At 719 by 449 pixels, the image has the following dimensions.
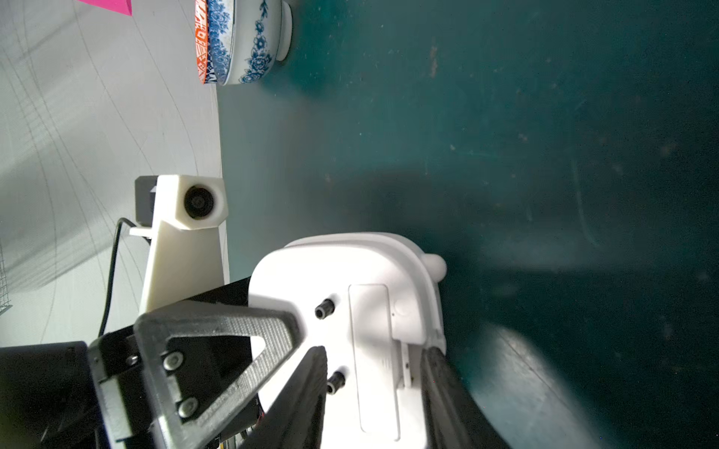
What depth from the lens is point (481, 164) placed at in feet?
0.36

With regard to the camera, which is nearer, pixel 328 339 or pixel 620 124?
pixel 620 124

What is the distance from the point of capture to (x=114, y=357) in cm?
12.9

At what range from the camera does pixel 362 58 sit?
171 mm

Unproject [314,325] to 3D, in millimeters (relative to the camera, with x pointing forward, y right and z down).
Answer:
(108, -21, 42)

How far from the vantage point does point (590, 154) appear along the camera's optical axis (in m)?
0.08

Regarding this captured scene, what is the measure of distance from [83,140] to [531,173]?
747 millimetres

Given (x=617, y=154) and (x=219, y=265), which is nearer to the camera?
(x=617, y=154)

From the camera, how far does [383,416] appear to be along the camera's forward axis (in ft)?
0.32

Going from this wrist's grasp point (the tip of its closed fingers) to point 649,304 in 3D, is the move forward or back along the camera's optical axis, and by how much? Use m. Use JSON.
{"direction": "back", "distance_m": 0.021}

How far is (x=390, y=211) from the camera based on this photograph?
0.506 feet

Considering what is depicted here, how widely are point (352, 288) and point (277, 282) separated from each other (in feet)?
0.13

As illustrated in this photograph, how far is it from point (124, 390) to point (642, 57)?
0.24 meters

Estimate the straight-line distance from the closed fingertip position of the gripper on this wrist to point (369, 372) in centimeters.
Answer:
0.6

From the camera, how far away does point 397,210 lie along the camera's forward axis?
14.9cm

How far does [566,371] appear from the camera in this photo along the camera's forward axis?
0.09 meters

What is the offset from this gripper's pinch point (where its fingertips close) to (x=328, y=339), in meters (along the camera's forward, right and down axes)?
(0.011, -0.020, -0.004)

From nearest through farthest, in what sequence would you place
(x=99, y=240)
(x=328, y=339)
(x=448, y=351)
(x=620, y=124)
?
(x=620, y=124), (x=328, y=339), (x=448, y=351), (x=99, y=240)

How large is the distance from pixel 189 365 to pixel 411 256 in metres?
0.12

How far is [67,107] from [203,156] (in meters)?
0.23

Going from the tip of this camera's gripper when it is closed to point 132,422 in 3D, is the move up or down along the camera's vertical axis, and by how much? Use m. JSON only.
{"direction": "down", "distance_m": 0.042}

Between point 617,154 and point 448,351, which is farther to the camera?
point 448,351

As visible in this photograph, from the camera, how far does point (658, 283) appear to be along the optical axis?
0.238ft

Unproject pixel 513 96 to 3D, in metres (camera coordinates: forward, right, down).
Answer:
(0.101, 0.060, -0.046)

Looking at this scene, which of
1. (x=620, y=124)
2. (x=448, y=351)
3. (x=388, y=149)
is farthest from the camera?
(x=388, y=149)

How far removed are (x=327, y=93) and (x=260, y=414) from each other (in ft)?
0.68

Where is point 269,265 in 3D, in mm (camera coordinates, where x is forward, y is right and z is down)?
(119, -45, 20)
